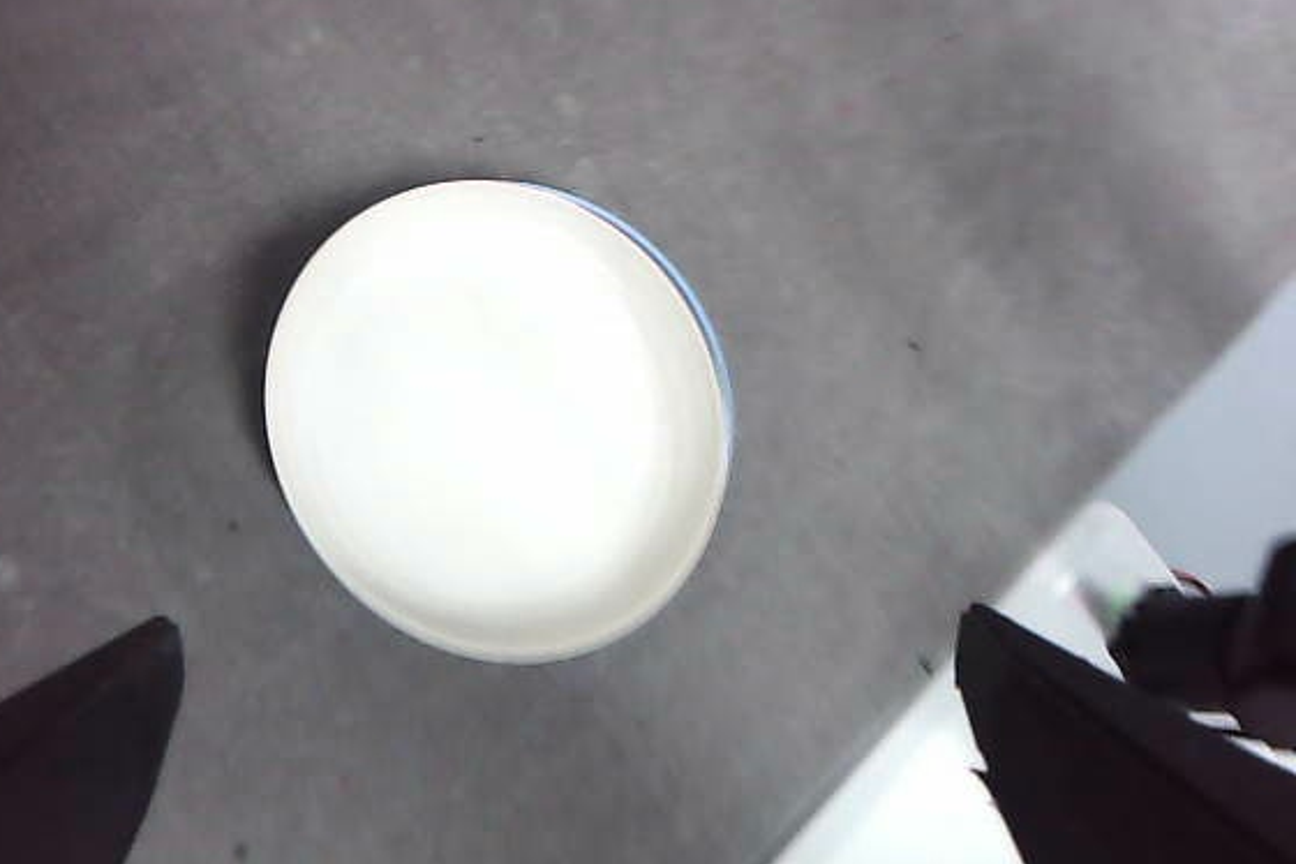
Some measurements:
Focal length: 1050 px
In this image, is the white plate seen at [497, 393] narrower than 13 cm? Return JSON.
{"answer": false}

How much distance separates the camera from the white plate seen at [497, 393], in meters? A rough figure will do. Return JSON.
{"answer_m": 0.45}

